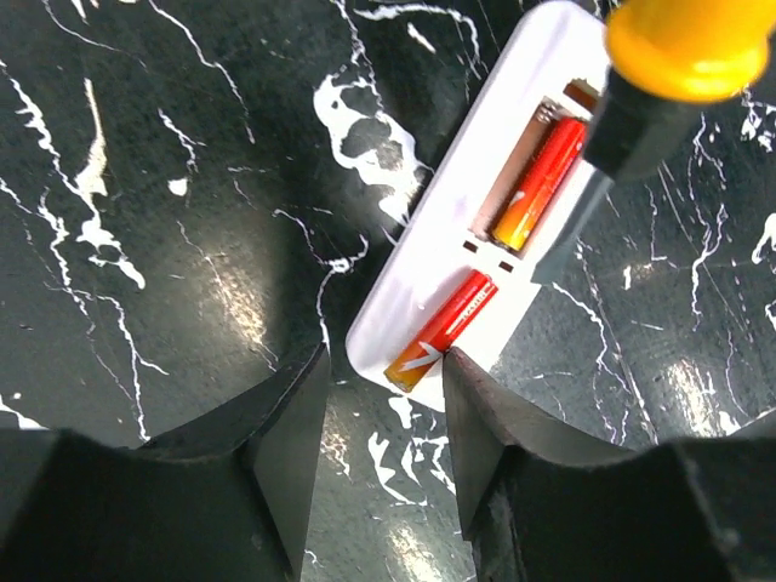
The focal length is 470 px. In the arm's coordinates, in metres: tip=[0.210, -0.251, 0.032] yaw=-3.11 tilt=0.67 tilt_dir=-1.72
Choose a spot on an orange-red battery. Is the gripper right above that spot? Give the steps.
Orange-red battery: pixel (438, 336)
Going straight down, the gripper lands at: (380, 347)
Error right in the picture: about 0.017 m
Error up in the picture: about 0.005 m
Picture right, in the arm's axes = (cos(yaw), sin(yaw)) = (cos(-3.11), sin(-3.11)) = (-1.000, -0.032)
Picture up, in the arm's axes = (-sin(yaw), cos(yaw)) = (0.032, -1.000)
Move = error right * picture right + error up * picture up = 0.017 * (-1.000, -0.032) + 0.005 * (0.032, -1.000) = (-0.017, -0.006) m
Goal = tip + move = (0.210, -0.251) + (-0.017, -0.006) = (0.193, -0.257) m
Length of the move = sqrt((-0.017)^2 + (-0.006)^2) = 0.018 m
Lined up (within 0.02 m)? 0.018 < 0.02, so yes
